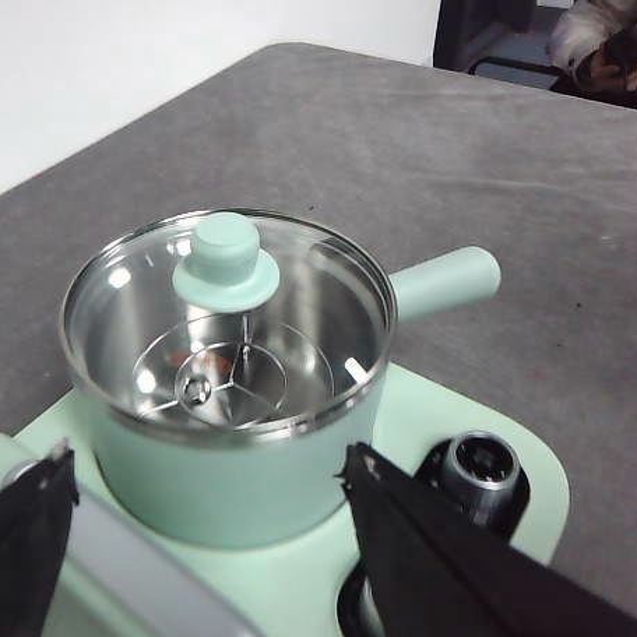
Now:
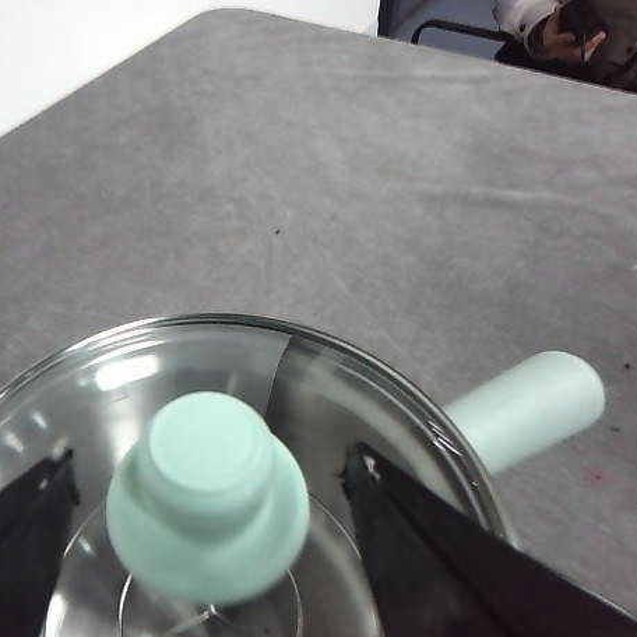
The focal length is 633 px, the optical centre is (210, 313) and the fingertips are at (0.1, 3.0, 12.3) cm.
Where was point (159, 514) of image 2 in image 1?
[201, 274]
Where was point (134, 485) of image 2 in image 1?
[189, 264]
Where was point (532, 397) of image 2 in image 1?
[450, 273]
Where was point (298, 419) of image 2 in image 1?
[297, 286]
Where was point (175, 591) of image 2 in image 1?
[207, 304]
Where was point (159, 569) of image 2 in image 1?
[200, 297]
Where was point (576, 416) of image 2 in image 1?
[479, 285]
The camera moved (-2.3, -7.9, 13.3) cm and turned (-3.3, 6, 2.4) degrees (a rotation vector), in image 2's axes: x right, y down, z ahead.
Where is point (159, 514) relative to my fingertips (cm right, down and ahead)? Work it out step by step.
Same point in image 1: (201, 274)
Lens distortion: small
Corrected for the turn = (201, 274) rotated by (3.3, -6, -2.4) degrees = (132, 239)
Disparity in y = 239 - 514 = -275 px
Pixels from centre = 239 - 313 = -74 px
Depth = (focal length * move down - pixels from centre * move ahead) / disparity = (633 * (-7.9) - (-74) * 13.3) / (-275) = (-5000.7 - (-984.2)) / (-275) = -4016.5 / (-275) = 14.6 cm
Right of the camera = (x - centre x) * depth / focal length = (159 - 210) * 14.6 / 633 = -1.2 cm
Down from the camera = (y - centre y) * depth / focal length = (514 - 313) * 14.6 / 633 = 4.6 cm
From the fingertips = (right, down, depth) - fingertips = (-1.2, 4.6, 14.6) - (0.1, 3.0, 12.3) = (-1.3, 1.6, 2.3) cm
If I closed now, would that point be between the fingertips? no
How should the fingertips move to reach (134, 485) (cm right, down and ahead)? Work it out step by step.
Same point in image 1: (189, 264)
Lens distortion: small
Corrected for the turn = (189, 264) rotated by (3.3, -6, -2.4) degrees = (119, 229)
Disparity in y = 229 - 485 = -256 px
Pixels from centre = 229 - 313 = -84 px
Depth = (focal length * move down - pixels from centre * move ahead) / disparity = (633 * (-7.9) - (-84) * 13.3) / (-256) = (-5000.7 - (-1117.2)) / (-256) = -3883.5 / (-256) = 15.2 cm
Right of the camera = (x - centre x) * depth / focal length = (134 - 210) * 15.2 / 633 = -1.8 cm
Down from the camera = (y - centre y) * depth / focal length = (485 - 313) * 15.2 / 633 = 4.1 cm
From the fingertips = (right, down, depth) - fingertips = (-1.8, 4.1, 15.2) - (0.1, 3.0, 12.3) = (-1.9, 1.1, 2.9) cm
If I closed now, would that point be between the fingertips? no
